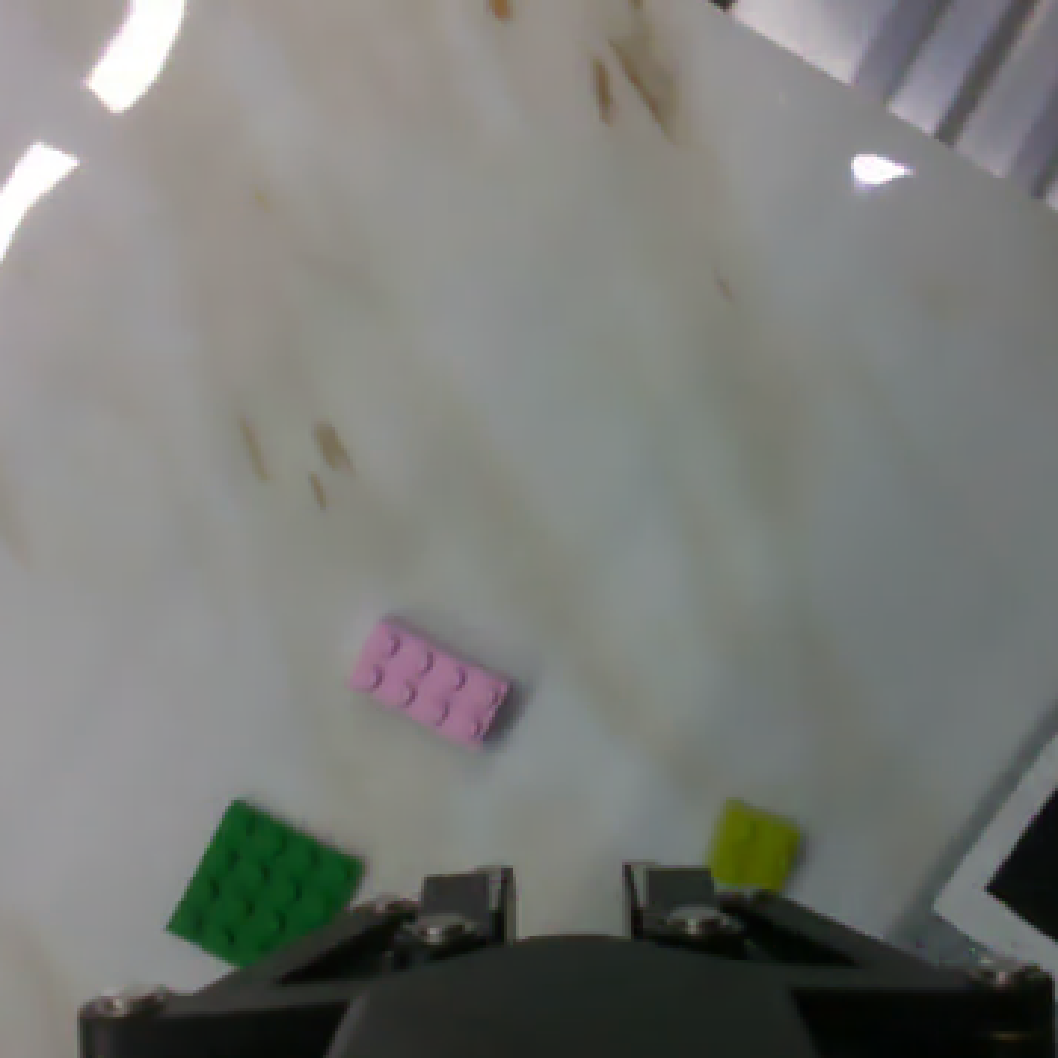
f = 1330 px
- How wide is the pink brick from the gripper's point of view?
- 1.5 cm wide.
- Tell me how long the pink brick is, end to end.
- Approximately 3.2 cm.
